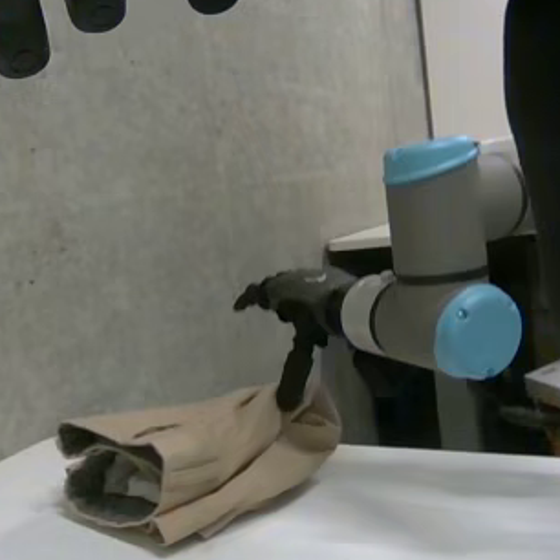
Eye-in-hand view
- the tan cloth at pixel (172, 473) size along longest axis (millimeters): 260
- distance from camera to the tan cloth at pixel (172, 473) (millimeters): 564
